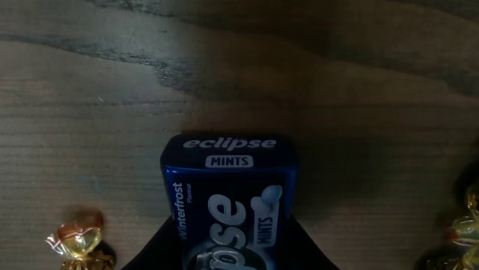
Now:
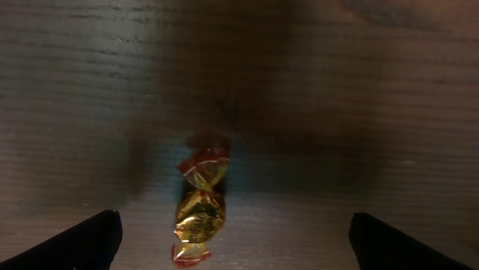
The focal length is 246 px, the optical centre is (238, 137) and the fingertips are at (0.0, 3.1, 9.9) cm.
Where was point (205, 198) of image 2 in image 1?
[75, 268]
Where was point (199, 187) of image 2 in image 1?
[70, 257]
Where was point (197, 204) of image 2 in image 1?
out of view
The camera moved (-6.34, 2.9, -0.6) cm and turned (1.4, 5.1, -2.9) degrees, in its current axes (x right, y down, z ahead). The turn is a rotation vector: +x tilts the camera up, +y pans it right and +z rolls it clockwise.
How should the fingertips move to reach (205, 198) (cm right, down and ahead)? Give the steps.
In image 1: (75, 268)
Lens distortion: small
Without the rotation = (75, 268) rotated by (-1.4, -5.1, 2.9) degrees = (31, 275)
Shift in x = 31 - 205 = -174 px
Pixels from centre = 31 - 238 = -207 px
Depth = (focal length * move right - pixels from centre * move ahead) / shift = (246 * (-6.34) - (-207) * (-0.6)) / (-174) = (-1559.64 - 124.2) / (-174) = -1683.84 / (-174) = 9.7 cm
Right of the camera = (x - centre x) * depth / focal length = (205 - 238) * 9.7 / 246 = -1.3 cm
Down from the camera = (y - centre y) * depth / focal length = (198 - 137) * 9.7 / 246 = 2.4 cm
Offset = (right, down, depth) - fingertips = (-1.3, 2.4, 9.7) - (0.0, 3.1, 9.9) = (-1.3, -0.7, -0.2) cm
Between the fingers? yes
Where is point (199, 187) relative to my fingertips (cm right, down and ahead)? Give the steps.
In image 1: (70, 257)
Lens distortion: small
Without the rotation = (70, 257) rotated by (-1.4, -5.1, 2.9) degrees = (27, 263)
Shift in x = 27 - 199 = -172 px
Pixels from centre = 27 - 238 = -211 px
Depth = (focal length * move right - pixels from centre * move ahead) / shift = (246 * (-6.34) - (-211) * (-0.6)) / (-172) = (-1559.64 - 126.6) / (-172) = -1686.24 / (-172) = 9.8 cm
Right of the camera = (x - centre x) * depth / focal length = (199 - 238) * 9.8 / 246 = -1.6 cm
Down from the camera = (y - centre y) * depth / focal length = (187 - 137) * 9.8 / 246 = 2.0 cm
Offset = (right, down, depth) - fingertips = (-1.6, 2.0, 9.8) - (0.0, 3.1, 9.9) = (-1.6, -1.1, -0.1) cm
Between the fingers? yes
